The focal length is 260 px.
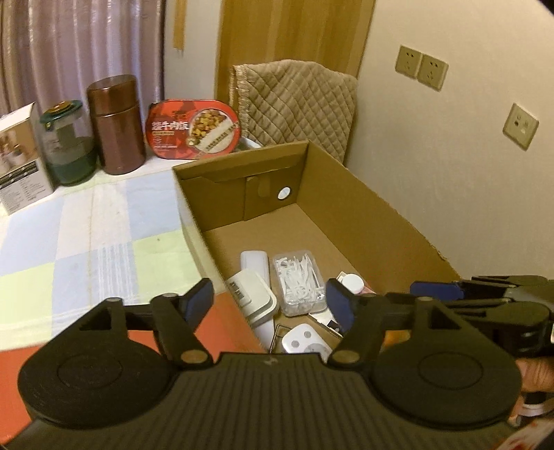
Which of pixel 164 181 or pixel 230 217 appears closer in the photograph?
pixel 230 217

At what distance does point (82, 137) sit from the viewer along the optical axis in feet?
1.328

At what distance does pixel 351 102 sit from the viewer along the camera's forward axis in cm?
73.7

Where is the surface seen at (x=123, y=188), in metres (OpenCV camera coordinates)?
(-0.290, -0.064, 0.449)

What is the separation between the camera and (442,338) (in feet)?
0.192

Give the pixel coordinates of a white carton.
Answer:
[18,156]

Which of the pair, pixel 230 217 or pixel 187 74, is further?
pixel 187 74

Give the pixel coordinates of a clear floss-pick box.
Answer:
[299,280]

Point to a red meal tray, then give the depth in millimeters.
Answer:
(193, 130), 505 millimeters

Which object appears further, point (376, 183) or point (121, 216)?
point (376, 183)

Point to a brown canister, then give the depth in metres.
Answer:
(115, 125), 0.413 metres

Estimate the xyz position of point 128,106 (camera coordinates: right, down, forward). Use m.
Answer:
(-0.275, -0.221, 0.412)

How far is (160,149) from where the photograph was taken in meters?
0.517

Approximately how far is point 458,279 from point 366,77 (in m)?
0.768

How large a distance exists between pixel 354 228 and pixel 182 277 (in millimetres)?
252

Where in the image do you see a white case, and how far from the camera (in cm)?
(252, 294), 29.0 cm

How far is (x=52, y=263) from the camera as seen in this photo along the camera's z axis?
0.302 meters

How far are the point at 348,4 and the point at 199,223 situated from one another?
2.489 feet

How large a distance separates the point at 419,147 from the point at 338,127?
268mm

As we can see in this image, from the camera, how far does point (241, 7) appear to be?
45.2 centimetres

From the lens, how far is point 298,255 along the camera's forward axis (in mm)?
356

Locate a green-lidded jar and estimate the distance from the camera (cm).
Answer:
(65, 145), 37.4 cm

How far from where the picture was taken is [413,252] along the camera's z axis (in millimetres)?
276
